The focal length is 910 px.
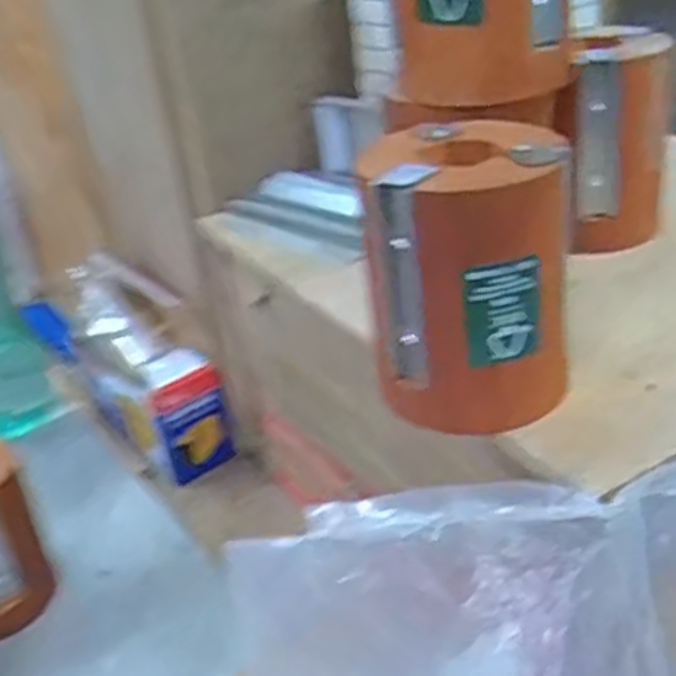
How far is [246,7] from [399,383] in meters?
0.30

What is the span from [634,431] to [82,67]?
483mm

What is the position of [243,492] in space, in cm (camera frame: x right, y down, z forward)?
(-6.8, 11.2, 66.5)

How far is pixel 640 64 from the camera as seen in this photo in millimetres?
436

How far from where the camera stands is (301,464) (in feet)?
2.04

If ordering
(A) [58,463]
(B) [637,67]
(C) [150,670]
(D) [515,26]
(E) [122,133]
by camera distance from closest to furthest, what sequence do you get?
(D) [515,26] → (B) [637,67] → (C) [150,670] → (E) [122,133] → (A) [58,463]

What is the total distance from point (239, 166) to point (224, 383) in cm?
16.0

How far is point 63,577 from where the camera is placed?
612 millimetres

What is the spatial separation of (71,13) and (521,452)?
1.497ft

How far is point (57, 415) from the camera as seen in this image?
757mm

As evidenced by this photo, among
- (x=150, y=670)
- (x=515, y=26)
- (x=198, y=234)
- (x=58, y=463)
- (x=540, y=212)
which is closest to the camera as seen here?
(x=540, y=212)

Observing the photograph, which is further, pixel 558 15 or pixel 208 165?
pixel 208 165

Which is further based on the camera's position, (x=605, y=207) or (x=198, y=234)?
(x=198, y=234)

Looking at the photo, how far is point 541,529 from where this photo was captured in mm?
293

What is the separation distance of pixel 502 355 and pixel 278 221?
0.838 feet

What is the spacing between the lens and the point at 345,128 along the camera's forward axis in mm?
580

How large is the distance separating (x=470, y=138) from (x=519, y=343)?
3.19 inches

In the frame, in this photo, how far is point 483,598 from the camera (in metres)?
0.30

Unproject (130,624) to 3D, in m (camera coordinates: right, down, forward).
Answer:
(-0.124, 0.172, 0.555)

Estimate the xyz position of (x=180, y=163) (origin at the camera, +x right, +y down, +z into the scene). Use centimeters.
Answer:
(-9.7, -10.8, 58.3)

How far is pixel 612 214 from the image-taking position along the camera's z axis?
465mm

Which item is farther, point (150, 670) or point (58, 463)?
point (58, 463)

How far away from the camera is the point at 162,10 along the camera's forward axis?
54.2cm
